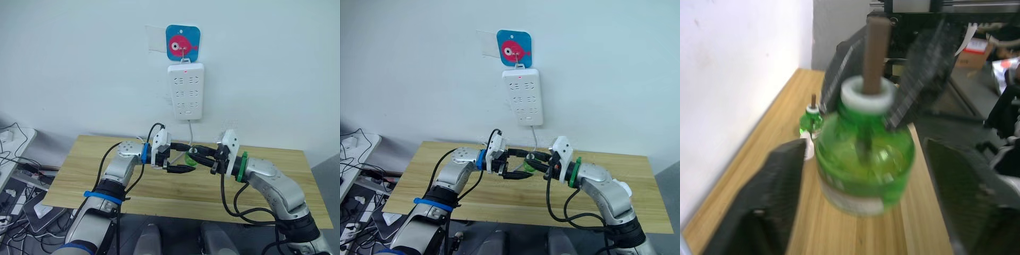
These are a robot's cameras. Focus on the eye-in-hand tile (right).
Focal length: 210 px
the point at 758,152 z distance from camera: 31.9 centimeters.
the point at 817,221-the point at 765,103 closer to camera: The point at 817,221.
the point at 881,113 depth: 8.2 centimeters.
